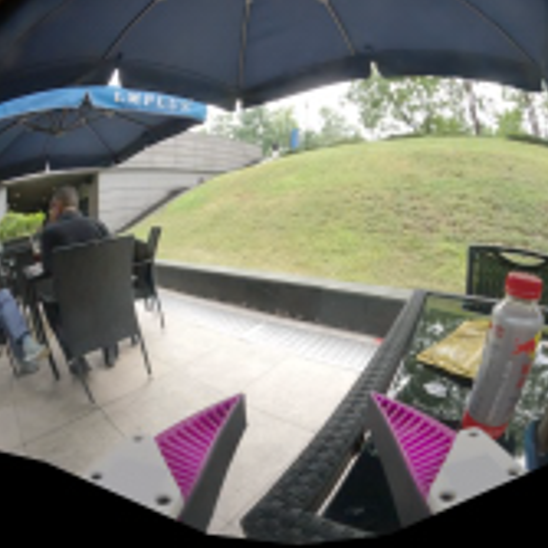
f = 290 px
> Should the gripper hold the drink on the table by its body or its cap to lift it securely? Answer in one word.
Body
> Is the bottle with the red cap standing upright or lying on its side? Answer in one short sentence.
The bottle is standing upright.
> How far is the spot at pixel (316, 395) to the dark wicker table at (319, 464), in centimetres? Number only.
123
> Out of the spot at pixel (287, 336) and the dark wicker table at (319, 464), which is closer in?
dark wicker table at (319, 464)
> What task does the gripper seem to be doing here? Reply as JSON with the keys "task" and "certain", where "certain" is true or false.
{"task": "handling or tidying items on an outdoor table", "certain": false}
